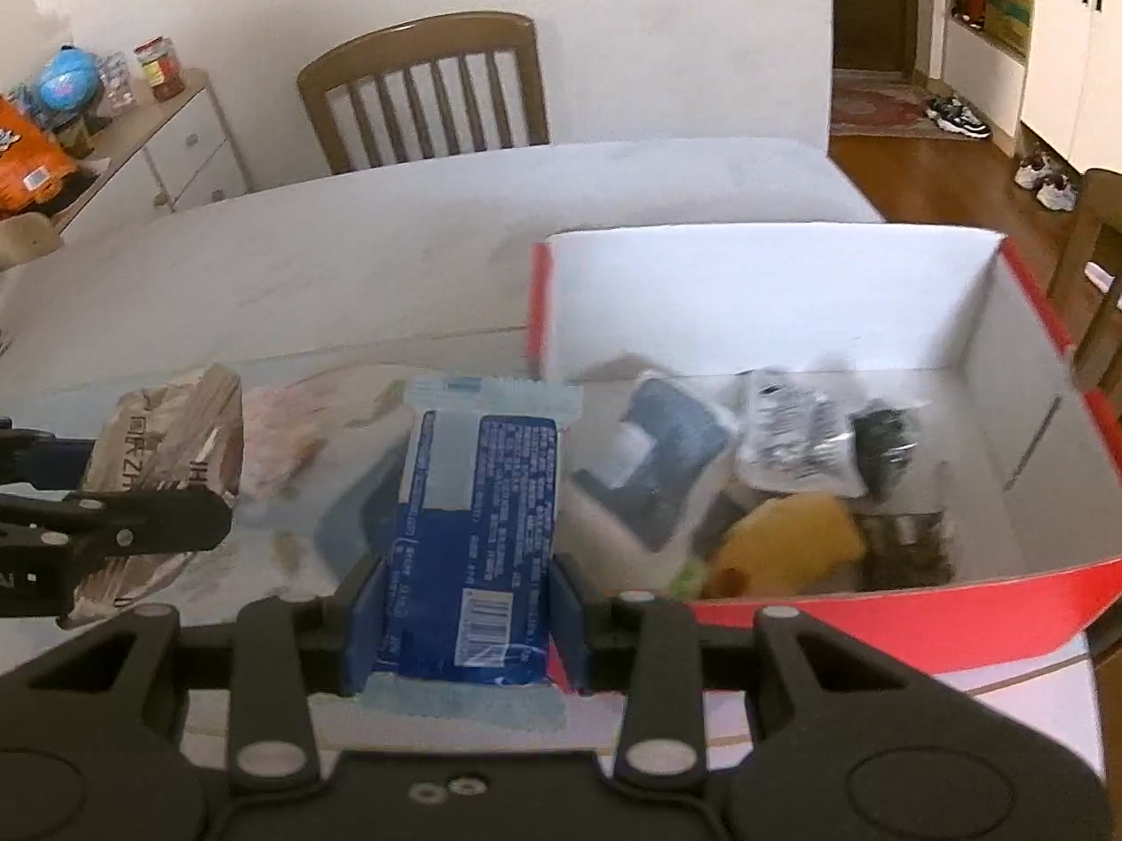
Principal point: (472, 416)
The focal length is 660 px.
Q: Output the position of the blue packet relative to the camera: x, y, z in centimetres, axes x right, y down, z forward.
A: (-0.1, 4.2, 13.8)
